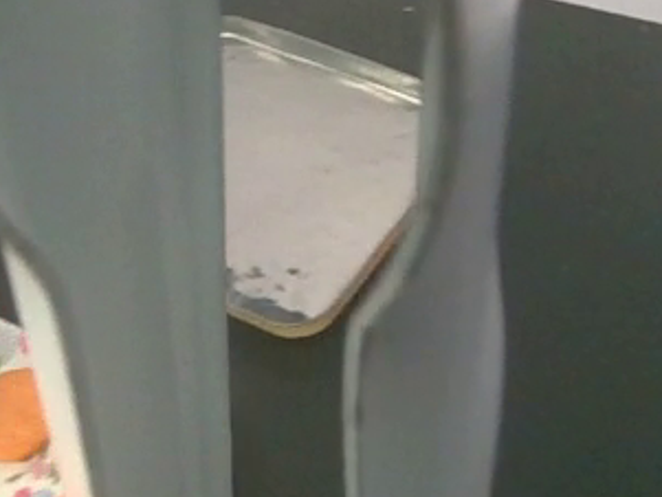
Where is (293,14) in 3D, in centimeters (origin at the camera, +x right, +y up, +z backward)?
(-2.4, 14.9, -59.6)

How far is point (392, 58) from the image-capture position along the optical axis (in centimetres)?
56.0

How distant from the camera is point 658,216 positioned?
0.467 metres

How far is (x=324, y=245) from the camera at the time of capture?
1.482ft

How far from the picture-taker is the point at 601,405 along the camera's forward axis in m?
0.394

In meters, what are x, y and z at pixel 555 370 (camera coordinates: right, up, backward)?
(0.093, -0.050, -0.406)

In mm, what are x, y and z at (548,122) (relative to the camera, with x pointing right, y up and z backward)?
(116, 69, -518)

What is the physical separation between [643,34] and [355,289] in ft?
0.871

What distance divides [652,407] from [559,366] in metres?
0.039

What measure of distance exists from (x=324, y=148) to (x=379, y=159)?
0.030 metres

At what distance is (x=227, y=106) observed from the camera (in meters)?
0.527

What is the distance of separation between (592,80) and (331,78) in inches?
5.79

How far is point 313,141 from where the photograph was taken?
50.5 cm

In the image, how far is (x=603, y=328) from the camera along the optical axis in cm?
42.1

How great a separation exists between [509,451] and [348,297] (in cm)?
9.8

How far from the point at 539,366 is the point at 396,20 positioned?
26.5 centimetres

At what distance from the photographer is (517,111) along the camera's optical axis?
0.524 m

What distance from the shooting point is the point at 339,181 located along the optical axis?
482mm
